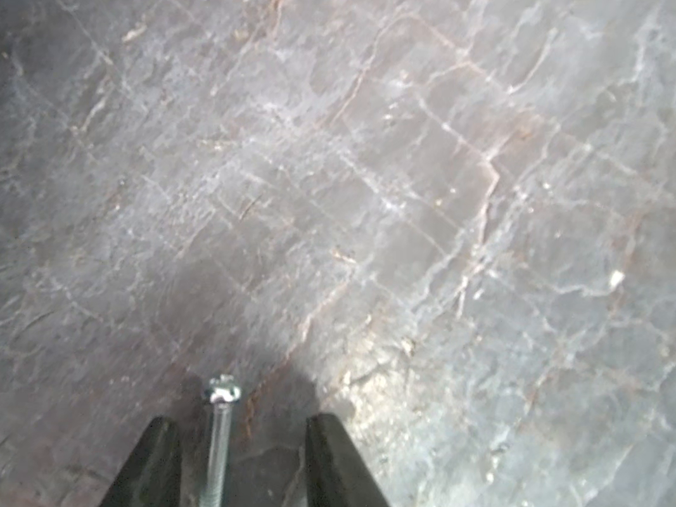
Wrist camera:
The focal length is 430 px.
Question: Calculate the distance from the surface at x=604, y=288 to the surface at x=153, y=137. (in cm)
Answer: It comes to 11.1 centimeters.

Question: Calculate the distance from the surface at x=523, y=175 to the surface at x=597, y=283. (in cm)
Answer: It comes to 3.0 centimeters.

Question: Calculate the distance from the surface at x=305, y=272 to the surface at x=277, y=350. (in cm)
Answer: It comes to 1.8 centimeters.

